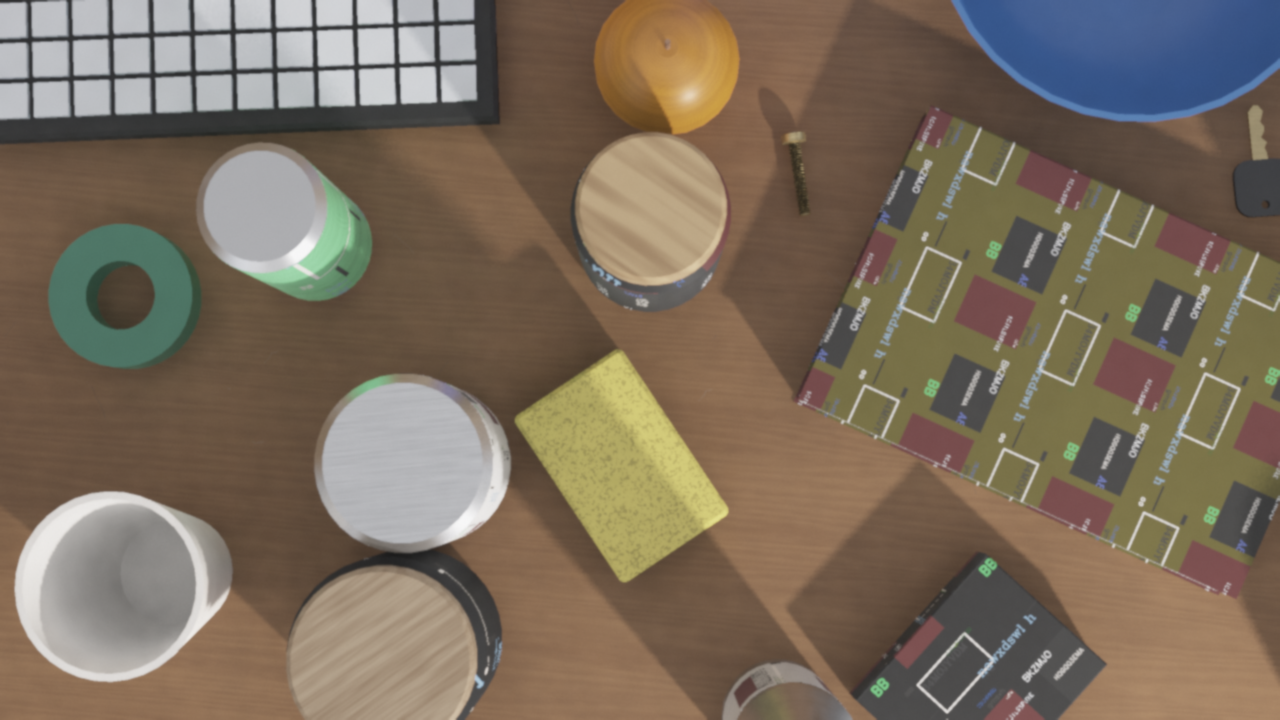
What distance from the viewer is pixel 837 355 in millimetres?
860

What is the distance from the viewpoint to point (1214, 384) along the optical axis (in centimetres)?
85.9

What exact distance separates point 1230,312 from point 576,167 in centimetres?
30.9

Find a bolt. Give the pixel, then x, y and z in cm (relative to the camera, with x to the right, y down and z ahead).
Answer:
(798, 169), at (7.4, -8.9, 88.4)

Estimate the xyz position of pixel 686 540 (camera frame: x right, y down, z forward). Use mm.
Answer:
(21, 82, 856)

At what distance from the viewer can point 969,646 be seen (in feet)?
2.80

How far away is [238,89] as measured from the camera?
878mm

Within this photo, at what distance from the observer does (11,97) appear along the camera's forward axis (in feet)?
2.88

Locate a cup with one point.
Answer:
[118,584]

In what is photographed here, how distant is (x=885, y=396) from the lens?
859 mm

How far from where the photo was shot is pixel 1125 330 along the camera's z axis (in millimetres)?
860

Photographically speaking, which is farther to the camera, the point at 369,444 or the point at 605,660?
the point at 605,660

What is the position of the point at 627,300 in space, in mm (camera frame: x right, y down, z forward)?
(-6, -27, 841)

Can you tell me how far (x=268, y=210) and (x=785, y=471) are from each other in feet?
0.91

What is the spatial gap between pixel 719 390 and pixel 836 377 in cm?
5.9

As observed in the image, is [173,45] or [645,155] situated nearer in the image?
[645,155]

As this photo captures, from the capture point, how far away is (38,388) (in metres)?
0.89

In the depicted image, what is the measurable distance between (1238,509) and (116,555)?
1.686ft
